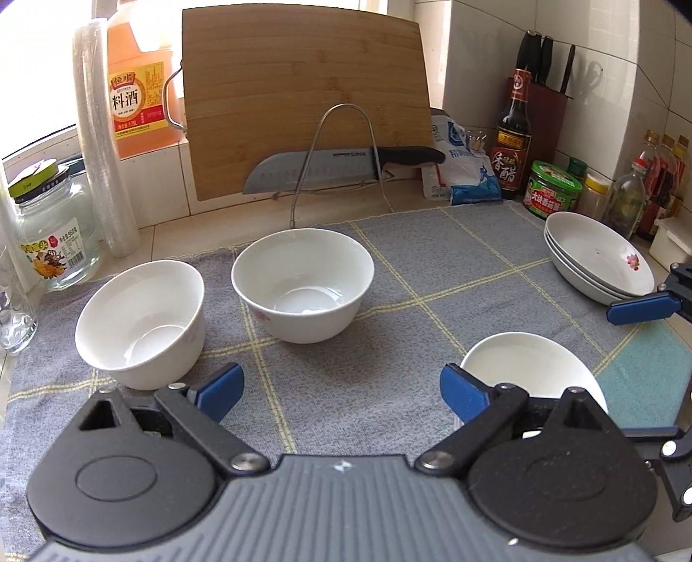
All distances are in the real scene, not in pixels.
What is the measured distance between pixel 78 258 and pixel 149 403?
0.323 meters

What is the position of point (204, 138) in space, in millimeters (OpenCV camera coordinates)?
(-156, -172, 310)

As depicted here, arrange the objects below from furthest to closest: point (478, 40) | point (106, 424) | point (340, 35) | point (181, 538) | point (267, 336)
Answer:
point (478, 40) → point (340, 35) → point (267, 336) → point (106, 424) → point (181, 538)

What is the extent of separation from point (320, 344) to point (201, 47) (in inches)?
13.97

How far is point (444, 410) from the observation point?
21.0 centimetres

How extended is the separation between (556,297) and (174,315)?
0.395m

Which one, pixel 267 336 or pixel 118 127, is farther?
pixel 118 127

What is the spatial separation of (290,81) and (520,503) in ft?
1.384

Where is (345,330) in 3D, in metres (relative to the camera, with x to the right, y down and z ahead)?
(0.002, 0.033, 0.266)

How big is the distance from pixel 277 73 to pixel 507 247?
1.206 ft

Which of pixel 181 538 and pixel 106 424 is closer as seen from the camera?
pixel 181 538

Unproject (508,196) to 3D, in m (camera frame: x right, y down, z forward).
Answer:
(0.301, -0.171, 0.516)

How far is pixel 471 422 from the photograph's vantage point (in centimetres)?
7.5

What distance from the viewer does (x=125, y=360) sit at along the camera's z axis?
0.706ft

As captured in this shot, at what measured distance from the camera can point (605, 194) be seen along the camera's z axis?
420 mm

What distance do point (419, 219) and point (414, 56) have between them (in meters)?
0.263

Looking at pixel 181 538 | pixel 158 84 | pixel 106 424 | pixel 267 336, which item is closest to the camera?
pixel 181 538

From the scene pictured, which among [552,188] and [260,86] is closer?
[260,86]

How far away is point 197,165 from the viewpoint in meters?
0.317

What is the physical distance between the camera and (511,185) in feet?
1.641

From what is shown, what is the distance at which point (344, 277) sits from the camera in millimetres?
280

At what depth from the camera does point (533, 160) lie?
1.622ft

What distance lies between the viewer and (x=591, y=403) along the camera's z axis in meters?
0.072
